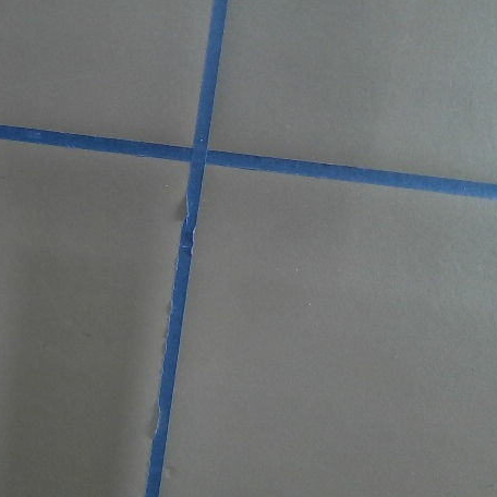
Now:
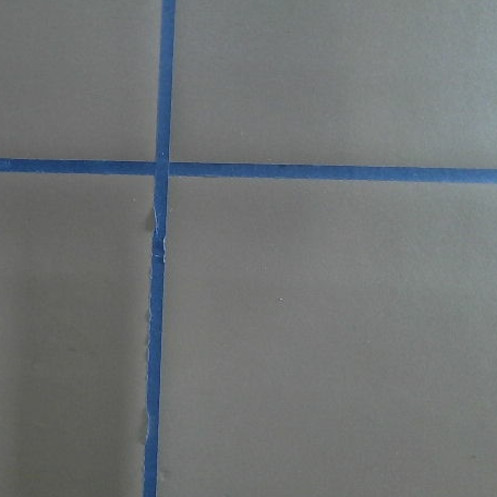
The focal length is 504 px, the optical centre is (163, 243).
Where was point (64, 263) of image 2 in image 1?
[87, 244]
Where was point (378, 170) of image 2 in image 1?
[426, 180]
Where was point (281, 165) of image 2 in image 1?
[325, 164]
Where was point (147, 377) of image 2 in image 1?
[162, 371]
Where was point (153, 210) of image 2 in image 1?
[185, 199]
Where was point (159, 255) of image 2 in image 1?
[187, 246]
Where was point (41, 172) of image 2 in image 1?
[72, 147]
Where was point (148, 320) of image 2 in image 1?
[169, 313]
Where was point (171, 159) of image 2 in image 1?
[210, 147]
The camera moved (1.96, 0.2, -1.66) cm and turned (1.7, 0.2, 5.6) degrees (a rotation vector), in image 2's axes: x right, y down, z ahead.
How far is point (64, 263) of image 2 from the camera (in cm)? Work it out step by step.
In image 1: (87, 244)
Lens distortion: small
Without the rotation = (87, 244) rotated by (-1.7, -0.2, -5.6) degrees = (86, 266)
Disparity in x = 86 - 64 = 22 px
Pixels from centre = 86 - 163 = -77 px
Depth = (focal length * move right - pixels from centre * move ahead) / disparity = (504 * 1.96 - (-77) * (-1.66)) / 22 = (987.84 - 127.82) / 22 = 860.02 / 22 = 39.1 cm
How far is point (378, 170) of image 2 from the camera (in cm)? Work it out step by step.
In image 1: (426, 180)
Lens distortion: small
Without the rotation = (426, 180) rotated by (-1.7, -0.2, -5.6) degrees = (416, 170)
Disparity in x = 416 - 378 = 38 px
Pixels from centre = 416 - 163 = 253 px
Depth = (focal length * move right - pixels from centre * move ahead) / disparity = (504 * 1.96 - 253 * (-1.66)) / 38 = (987.84 - (-419.98)) / 38 = 1407.82 / 38 = 37.0 cm
